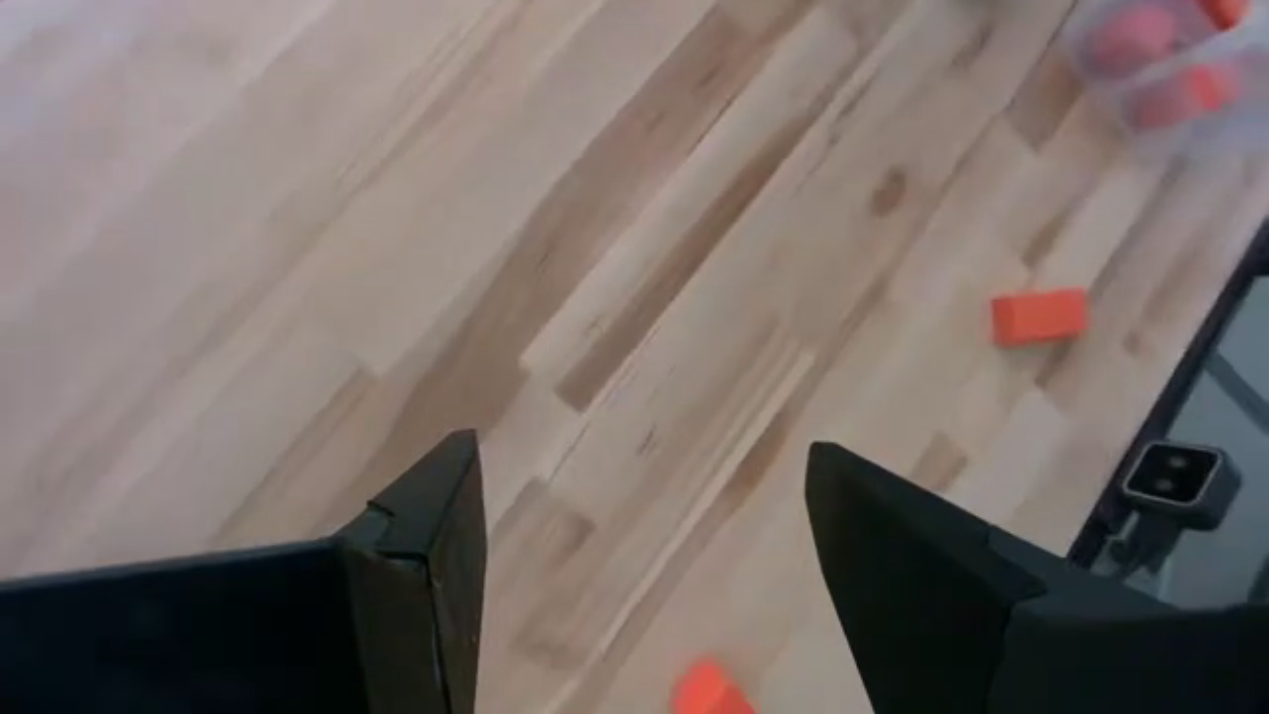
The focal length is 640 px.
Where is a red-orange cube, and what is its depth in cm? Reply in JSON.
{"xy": [1034, 316], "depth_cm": 39.6}
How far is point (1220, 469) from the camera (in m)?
0.387
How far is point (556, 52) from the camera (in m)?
0.333
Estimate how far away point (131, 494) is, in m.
0.278
